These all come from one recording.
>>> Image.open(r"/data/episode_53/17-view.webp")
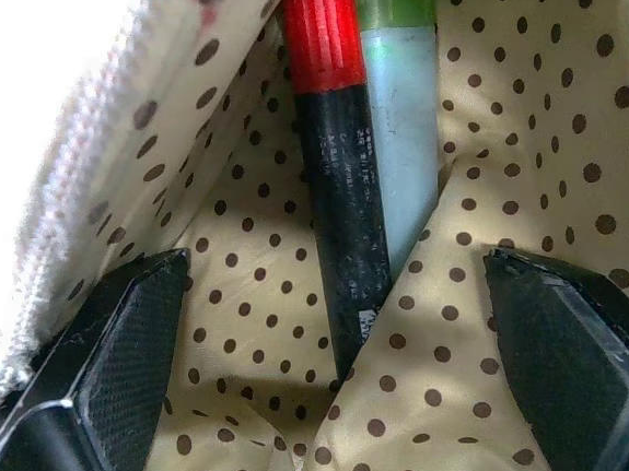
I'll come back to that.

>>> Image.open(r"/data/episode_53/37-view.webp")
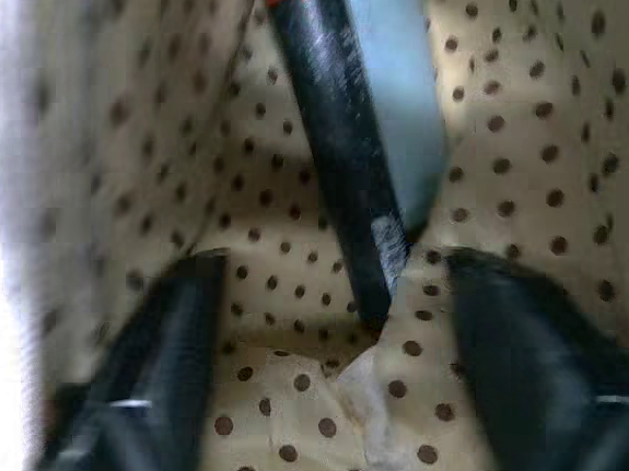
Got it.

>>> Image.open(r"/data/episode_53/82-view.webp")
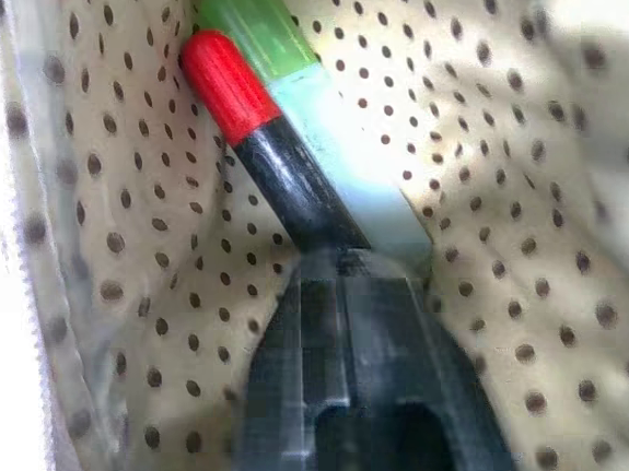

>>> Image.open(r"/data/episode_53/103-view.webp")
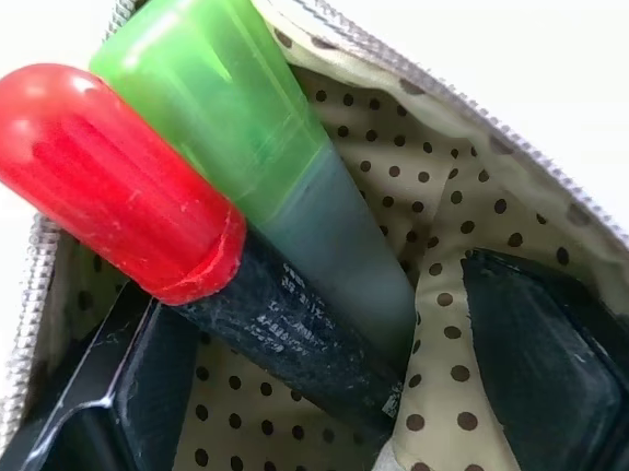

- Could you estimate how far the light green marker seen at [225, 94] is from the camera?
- 2.5 inches
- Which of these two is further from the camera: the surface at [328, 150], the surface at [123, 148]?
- the surface at [328, 150]
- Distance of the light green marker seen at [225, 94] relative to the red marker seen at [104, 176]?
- 0.9 inches
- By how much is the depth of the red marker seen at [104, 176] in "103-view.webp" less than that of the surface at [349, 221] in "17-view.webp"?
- 1.8 inches
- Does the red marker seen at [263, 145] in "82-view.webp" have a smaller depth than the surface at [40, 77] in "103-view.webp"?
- no
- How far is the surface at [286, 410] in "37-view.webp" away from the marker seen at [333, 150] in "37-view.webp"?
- 2.5 inches
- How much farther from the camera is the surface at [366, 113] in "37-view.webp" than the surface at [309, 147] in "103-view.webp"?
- 1.3 inches
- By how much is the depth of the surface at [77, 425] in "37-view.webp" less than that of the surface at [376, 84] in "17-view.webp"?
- 1.5 inches
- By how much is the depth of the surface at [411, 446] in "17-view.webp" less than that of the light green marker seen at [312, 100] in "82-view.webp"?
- 1.2 inches
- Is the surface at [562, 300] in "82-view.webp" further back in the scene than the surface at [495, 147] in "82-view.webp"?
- no
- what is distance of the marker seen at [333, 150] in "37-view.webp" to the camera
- 4.3 inches
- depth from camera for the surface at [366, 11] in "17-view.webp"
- 3.7 inches
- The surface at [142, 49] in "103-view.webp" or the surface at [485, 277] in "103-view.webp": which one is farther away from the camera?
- the surface at [485, 277] in "103-view.webp"
